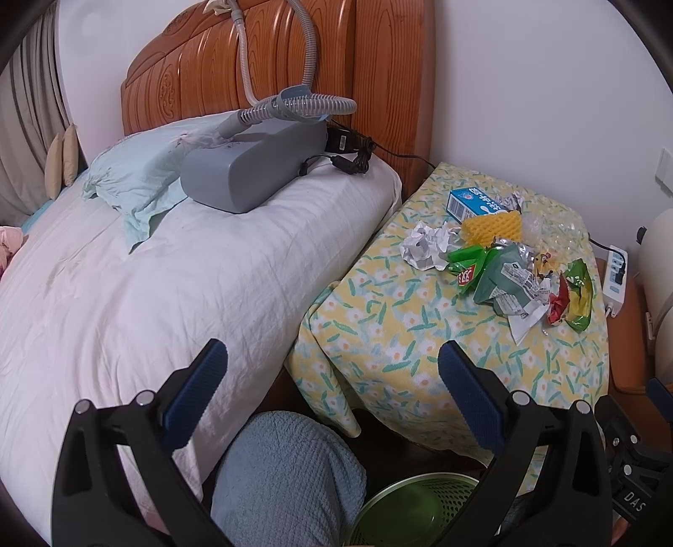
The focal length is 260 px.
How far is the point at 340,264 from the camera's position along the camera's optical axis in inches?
13.01

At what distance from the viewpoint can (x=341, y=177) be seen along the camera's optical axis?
0.38 meters

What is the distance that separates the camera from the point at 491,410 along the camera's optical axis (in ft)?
0.20

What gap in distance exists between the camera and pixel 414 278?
30.3cm

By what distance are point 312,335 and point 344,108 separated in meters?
0.28

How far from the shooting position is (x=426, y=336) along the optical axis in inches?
9.80

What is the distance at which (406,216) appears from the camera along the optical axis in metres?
0.39

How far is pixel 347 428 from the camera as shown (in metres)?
0.30

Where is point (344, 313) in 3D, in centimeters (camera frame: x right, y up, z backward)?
(1.4, -4.2, -27.4)

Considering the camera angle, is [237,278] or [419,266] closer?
[237,278]

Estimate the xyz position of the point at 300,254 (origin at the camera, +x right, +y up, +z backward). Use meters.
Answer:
(-0.035, 0.022, -0.293)

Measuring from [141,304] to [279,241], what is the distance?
0.593 feet

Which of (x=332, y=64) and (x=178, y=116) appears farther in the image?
(x=178, y=116)

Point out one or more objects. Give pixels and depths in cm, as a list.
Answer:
- white-covered bed (147, 269): 27.1 cm
- wooden headboard (294, 75): 42.9 cm

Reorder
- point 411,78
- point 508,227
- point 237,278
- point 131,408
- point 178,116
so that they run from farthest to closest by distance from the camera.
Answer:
point 178,116
point 411,78
point 508,227
point 237,278
point 131,408

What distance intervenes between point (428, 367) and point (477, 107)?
562 millimetres

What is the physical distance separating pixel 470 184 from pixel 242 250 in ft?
1.51

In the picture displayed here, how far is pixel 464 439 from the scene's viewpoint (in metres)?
0.25
